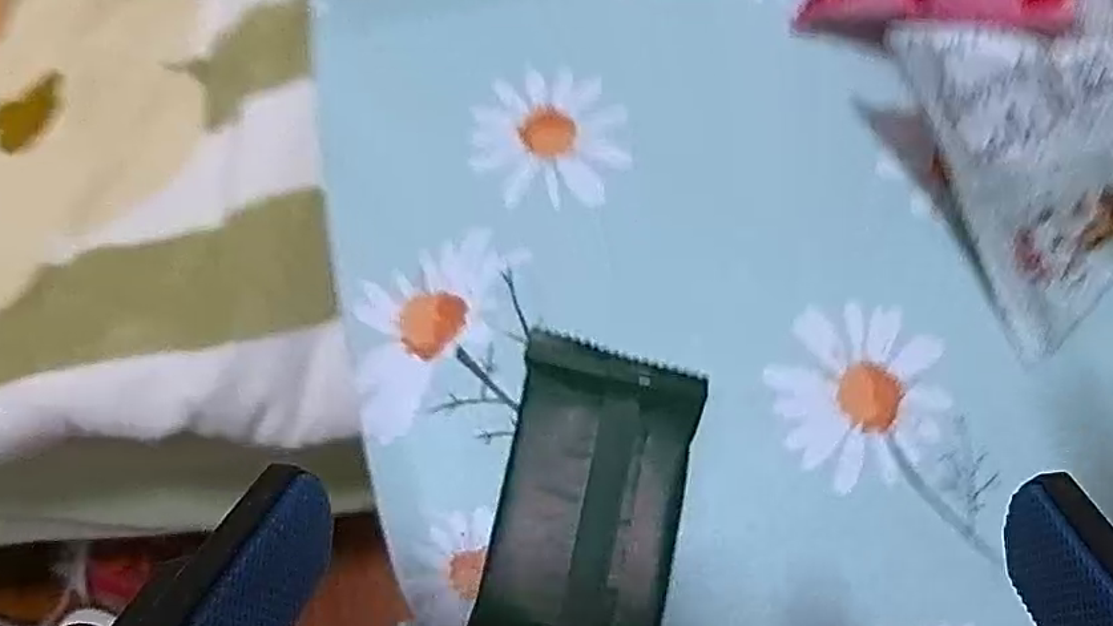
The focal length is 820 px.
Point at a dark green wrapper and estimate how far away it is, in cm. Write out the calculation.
Position in the image: (587, 516)
Opposite edges: (498, 502), (676, 542)
Size in pixels = √((676 − 498)² + (542 − 502)²) = 182 px
Actual size ≈ 4.9 cm
Distance = focal length × actual size ÷ size in pixels = 820 × 4.9 ÷ 182 = 22.1 cm
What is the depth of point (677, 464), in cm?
22.1
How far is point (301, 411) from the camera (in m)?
0.394
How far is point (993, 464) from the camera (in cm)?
23.8
